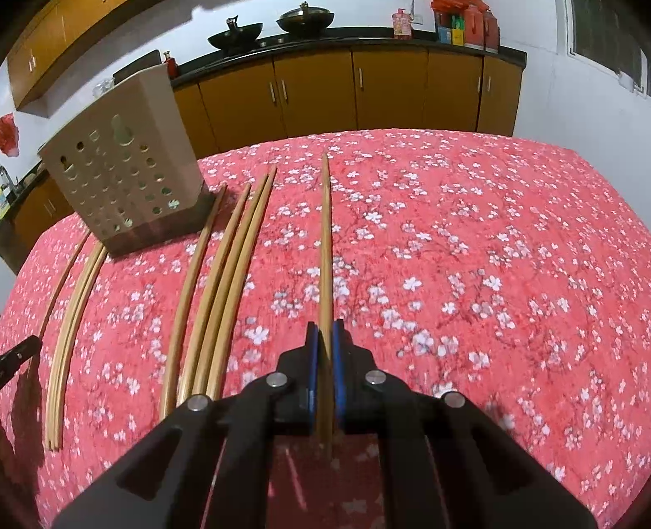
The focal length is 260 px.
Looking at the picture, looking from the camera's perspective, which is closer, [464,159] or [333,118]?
[464,159]

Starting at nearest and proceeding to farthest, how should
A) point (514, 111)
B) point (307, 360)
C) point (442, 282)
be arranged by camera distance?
point (307, 360), point (442, 282), point (514, 111)

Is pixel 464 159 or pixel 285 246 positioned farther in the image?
pixel 464 159

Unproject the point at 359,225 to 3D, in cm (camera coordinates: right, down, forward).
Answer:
(2.4, -2.8, 18.2)

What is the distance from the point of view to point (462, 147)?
26.6 centimetres

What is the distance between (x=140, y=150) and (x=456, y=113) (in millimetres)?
1608

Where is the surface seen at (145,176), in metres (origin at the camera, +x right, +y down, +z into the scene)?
(-0.138, -0.068, 0.153)

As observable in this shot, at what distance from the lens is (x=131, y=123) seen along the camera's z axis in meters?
0.117

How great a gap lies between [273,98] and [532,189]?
1.205 metres

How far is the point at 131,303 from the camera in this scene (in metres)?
0.155

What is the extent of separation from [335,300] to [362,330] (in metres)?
0.024

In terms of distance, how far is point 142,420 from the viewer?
9.9 cm

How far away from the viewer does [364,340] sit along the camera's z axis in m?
0.125

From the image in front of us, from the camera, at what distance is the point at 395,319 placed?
0.430ft

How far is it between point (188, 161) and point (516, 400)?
0.904ft

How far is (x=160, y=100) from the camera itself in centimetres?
12.6

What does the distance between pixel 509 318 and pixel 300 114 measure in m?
1.298

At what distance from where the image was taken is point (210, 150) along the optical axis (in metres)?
1.176

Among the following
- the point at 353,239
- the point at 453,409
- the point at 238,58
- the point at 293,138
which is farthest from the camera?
the point at 238,58

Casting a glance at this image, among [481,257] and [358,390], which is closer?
[358,390]

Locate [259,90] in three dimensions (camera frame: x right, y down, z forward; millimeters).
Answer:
(-316, -834, 992)

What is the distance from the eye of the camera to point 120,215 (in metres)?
0.169
